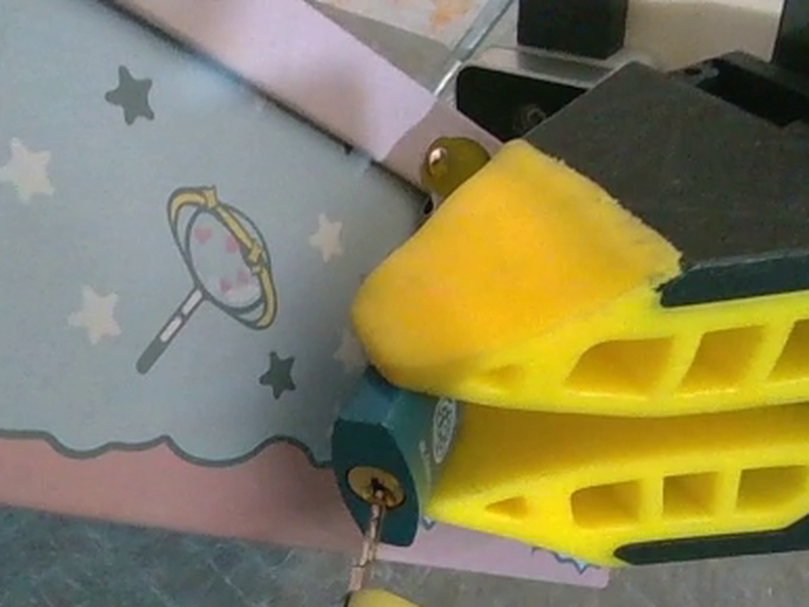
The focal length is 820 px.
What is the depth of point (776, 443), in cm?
10.8
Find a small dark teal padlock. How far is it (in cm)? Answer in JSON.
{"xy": [395, 432], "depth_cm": 9.8}
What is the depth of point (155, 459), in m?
0.104
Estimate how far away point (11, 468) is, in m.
0.093
